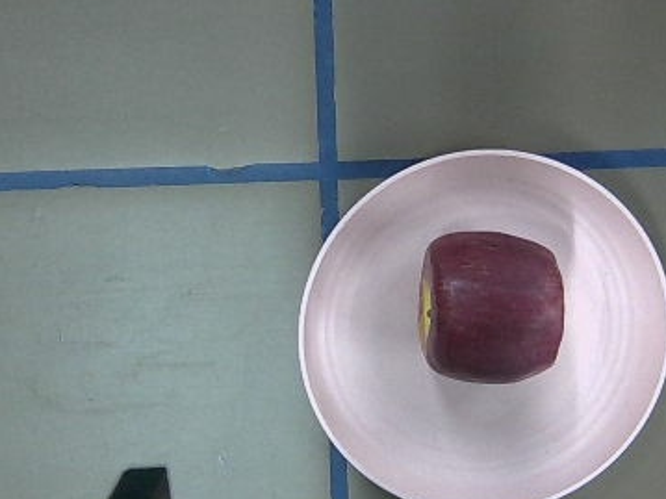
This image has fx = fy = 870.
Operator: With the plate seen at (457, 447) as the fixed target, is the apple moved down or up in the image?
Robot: down
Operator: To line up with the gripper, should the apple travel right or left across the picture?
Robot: left
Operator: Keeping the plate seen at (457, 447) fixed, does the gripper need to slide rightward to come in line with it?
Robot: yes
